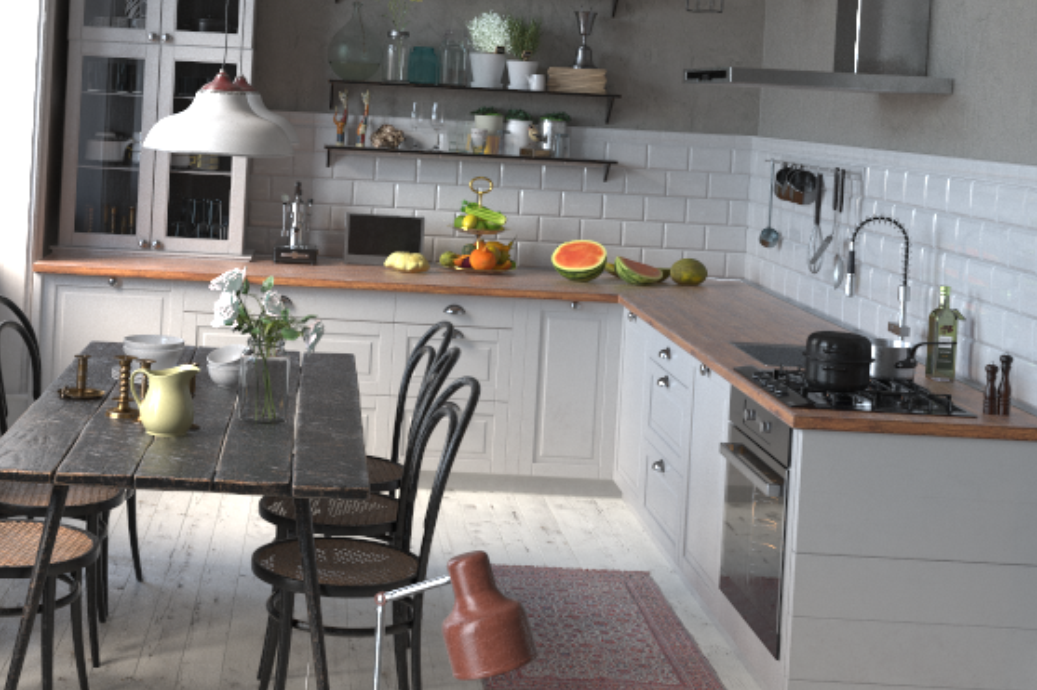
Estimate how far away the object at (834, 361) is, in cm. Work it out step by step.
Edges: (804, 361), (871, 361)
Actual size ≈ 18.2 cm
Apparent size = 871 − 804 = 67 px
Focal length ≈ 1650 px
Distance from the camera = focal length × actual size ÷ apparent size = 1650 × 18.2 ÷ 67 = 448.2 cm
